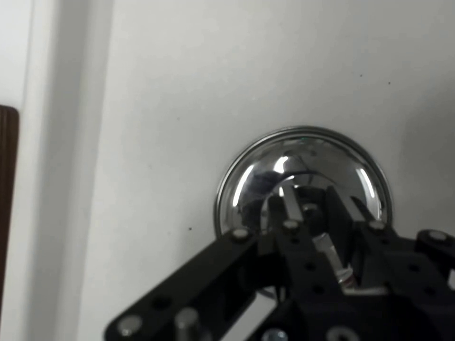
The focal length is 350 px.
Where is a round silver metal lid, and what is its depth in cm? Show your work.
Location: (302, 155)
Endpoints: (220, 183), (381, 172)
Span in pixels = sqrt((381 - 220)**2 + (183 - 172)**2) = 161 px
Real span ~ 8.4 cm
Depth = focal length * real span / span in pixels = 350 * 8.4 / 161 = 18.3 cm
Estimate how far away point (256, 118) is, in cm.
18.2
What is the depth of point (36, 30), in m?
0.161
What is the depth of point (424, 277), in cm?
9.4
